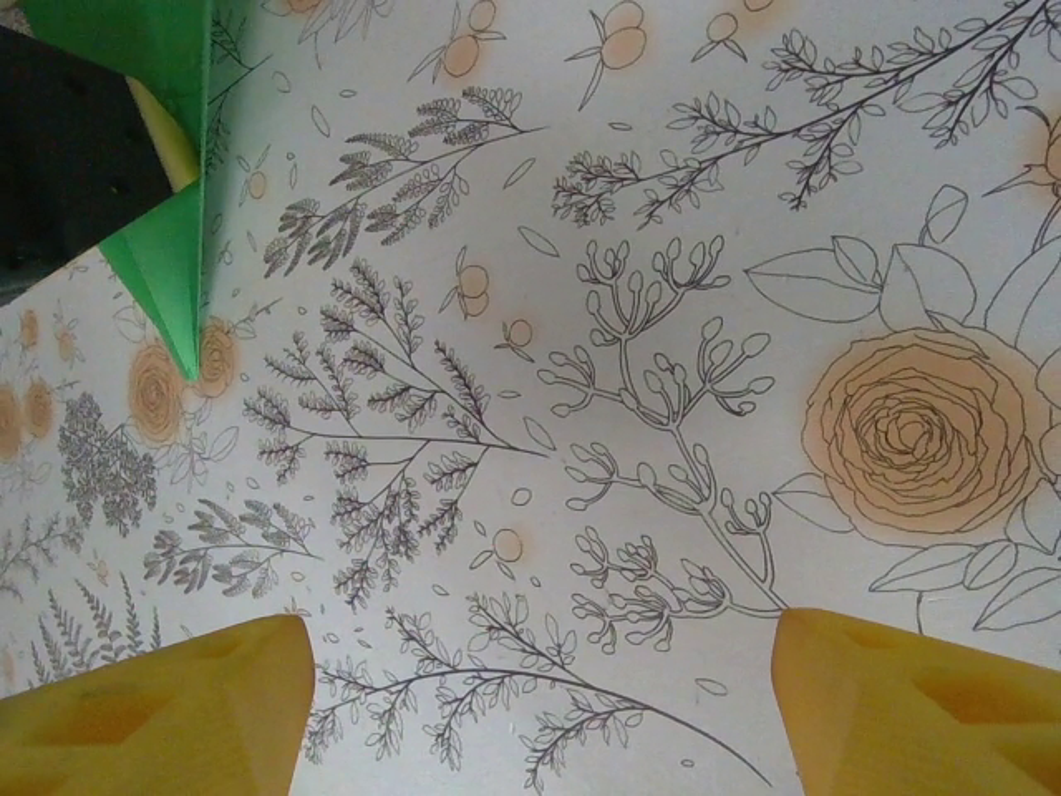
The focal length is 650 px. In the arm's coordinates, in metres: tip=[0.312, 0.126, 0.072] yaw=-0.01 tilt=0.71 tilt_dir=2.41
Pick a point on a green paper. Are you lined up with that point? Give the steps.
Green paper: at (150, 40)
Going straight down, the gripper lands at: (686, 558)
Offset right in the picture ≈ -0.187 m
Offset up in the picture ≈ 0.166 m
Picture right, in the arm's axes = (cos(yaw), sin(yaw)) = (cos(-0.01), sin(-0.01)) = (1.000, -0.010)
Picture up, in the arm's axes = (-sin(yaw), cos(yaw)) = (0.010, 1.000)
Move = offset right × picture right + offset up × picture up = -0.187 × (1.000, -0.010) + 0.166 × (0.010, 1.000) = (-0.185, 0.168) m
Target = tip + move = (0.312, 0.126) + (-0.185, 0.168) = (0.127, 0.294) m
Distance to move = √((-0.185)² + 0.168²) = 0.250 m
Lined up (within 0.02 m)? 0.250 ≥ 0.02, so no
